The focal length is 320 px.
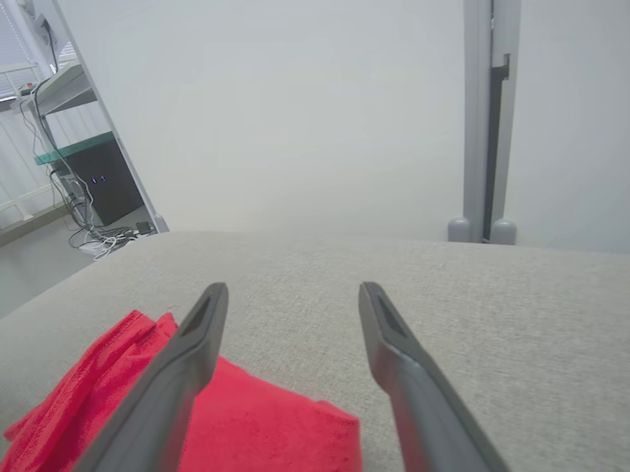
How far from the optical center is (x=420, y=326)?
23.9cm

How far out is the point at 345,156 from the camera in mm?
713

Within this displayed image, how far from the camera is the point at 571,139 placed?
0.524m

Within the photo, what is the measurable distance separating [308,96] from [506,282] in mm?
550

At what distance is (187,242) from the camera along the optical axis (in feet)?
1.674

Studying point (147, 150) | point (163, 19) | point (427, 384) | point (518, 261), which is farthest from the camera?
point (147, 150)

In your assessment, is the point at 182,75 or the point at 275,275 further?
the point at 182,75

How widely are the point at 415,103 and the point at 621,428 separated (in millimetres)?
554

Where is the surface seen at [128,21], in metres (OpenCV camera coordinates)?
(-0.466, -0.537, 0.800)

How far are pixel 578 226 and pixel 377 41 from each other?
460mm

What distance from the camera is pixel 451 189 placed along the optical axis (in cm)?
64.7

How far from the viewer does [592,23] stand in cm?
45.3

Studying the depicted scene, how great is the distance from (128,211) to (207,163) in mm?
1565

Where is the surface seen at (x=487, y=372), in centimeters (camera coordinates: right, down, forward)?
(10.3, 8.2, 19.6)

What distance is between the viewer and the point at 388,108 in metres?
0.628

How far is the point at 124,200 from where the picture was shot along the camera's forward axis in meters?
2.124

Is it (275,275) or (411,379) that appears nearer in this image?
(411,379)

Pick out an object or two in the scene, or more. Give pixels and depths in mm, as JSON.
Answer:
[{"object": "dark box", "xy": [104, 183], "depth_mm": 2009}]
